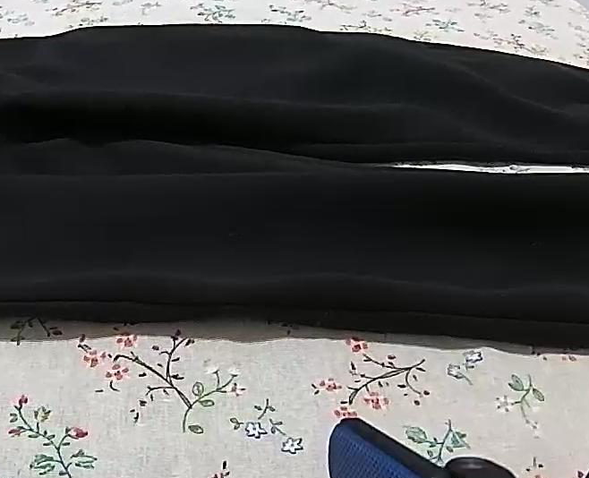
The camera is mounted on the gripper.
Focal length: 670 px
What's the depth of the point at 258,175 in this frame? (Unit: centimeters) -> 38.9 centimeters.
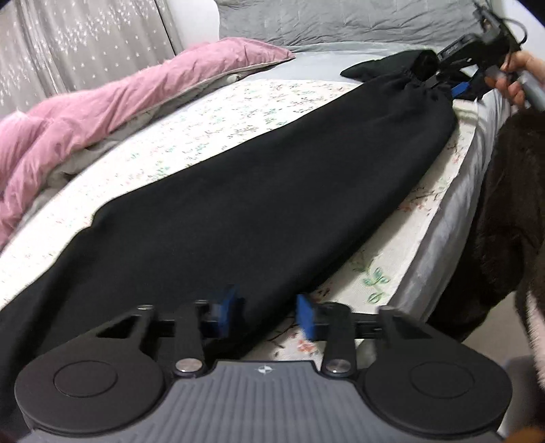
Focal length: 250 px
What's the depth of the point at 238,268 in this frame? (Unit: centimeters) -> 18.0 centimeters.
